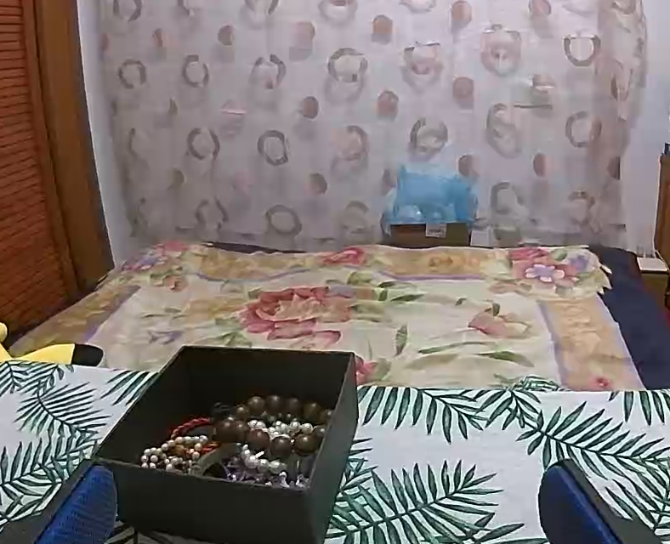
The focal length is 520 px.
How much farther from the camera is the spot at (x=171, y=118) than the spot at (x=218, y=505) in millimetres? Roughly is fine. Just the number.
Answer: 1936
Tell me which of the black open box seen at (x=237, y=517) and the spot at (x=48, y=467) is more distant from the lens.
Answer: spot at (x=48, y=467)
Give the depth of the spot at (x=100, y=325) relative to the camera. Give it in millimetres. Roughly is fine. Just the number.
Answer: 1120
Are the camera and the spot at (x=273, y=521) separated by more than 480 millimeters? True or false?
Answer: False
